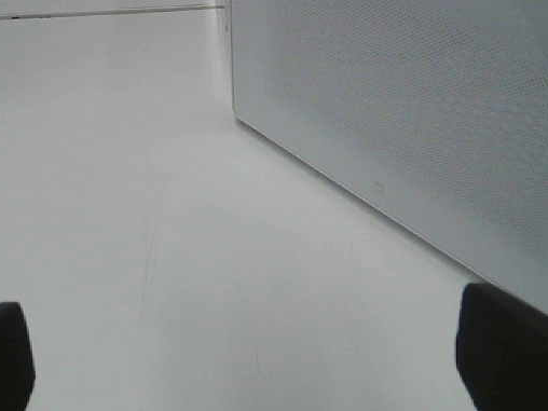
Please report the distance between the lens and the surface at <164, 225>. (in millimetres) The depth is 455 mm.
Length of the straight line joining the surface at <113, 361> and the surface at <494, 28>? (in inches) My estimate is 12.7 in.
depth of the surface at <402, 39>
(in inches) Around 13.7 in.
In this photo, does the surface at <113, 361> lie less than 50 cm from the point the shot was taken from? Yes
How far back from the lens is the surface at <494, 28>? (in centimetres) 30.0 cm.
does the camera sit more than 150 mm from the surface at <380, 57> Yes
